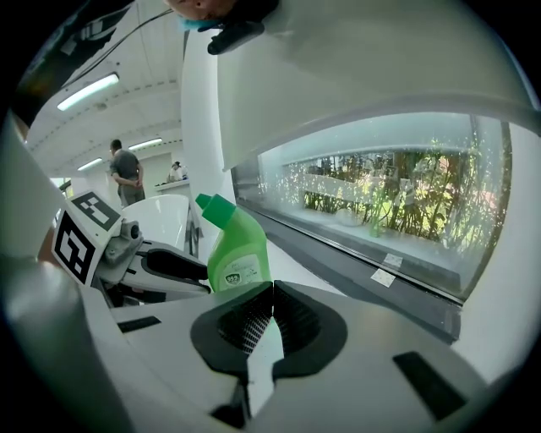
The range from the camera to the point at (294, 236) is 42.4 centimeters.
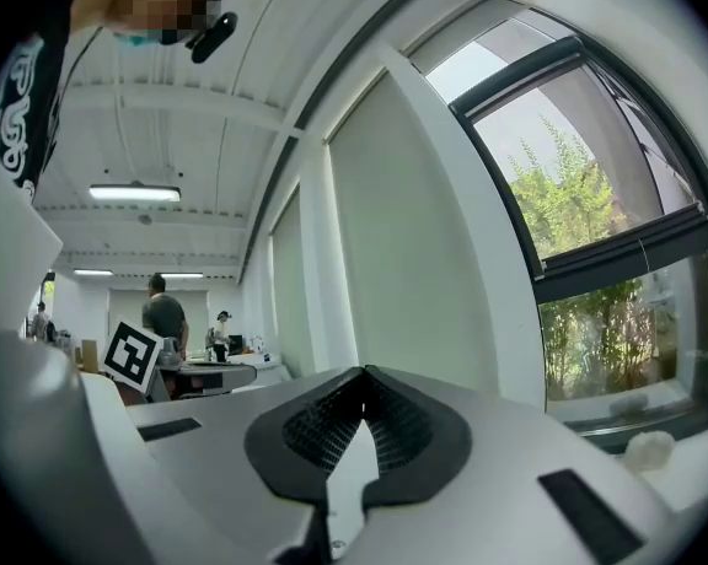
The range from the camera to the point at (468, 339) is 58.2 centimeters.
